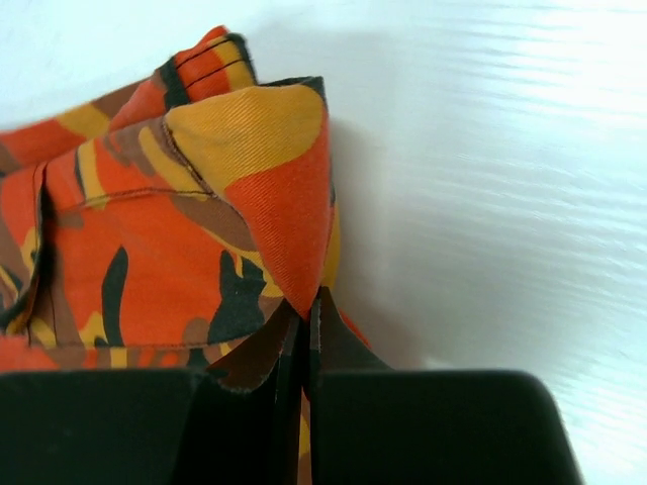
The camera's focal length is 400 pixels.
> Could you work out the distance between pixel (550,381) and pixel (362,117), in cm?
12.1 cm.
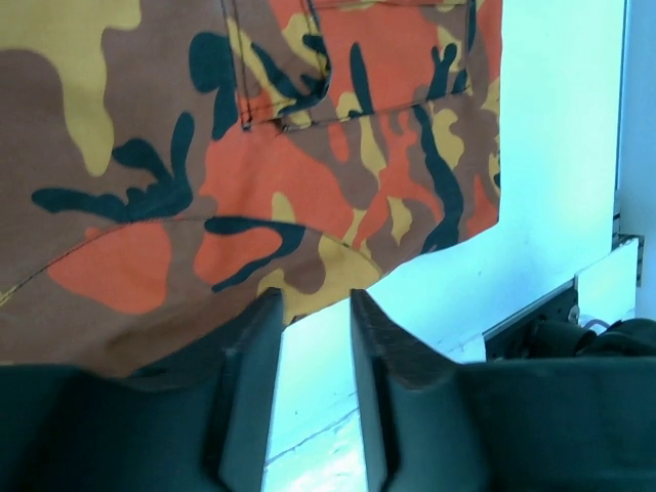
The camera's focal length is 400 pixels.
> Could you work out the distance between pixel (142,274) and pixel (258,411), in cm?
15.0 cm.
